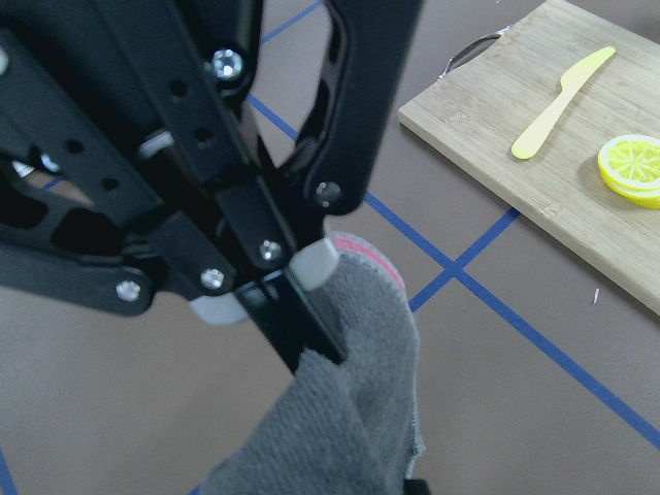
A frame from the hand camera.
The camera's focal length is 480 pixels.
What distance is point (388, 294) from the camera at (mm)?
172 mm
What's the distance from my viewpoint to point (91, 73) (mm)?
94 mm
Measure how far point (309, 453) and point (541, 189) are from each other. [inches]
13.9 in
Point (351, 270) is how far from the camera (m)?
0.168 m
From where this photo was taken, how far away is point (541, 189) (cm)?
41.6 cm
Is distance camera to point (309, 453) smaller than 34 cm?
yes
